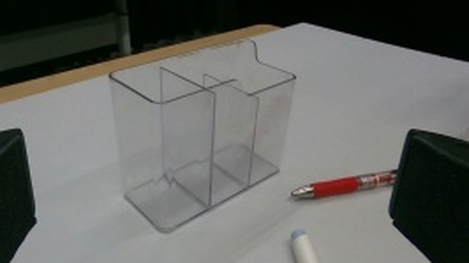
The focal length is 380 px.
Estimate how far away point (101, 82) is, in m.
0.510
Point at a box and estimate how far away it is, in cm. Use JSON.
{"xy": [203, 135], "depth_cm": 25.1}
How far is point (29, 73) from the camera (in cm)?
218.7
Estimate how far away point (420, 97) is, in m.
0.457
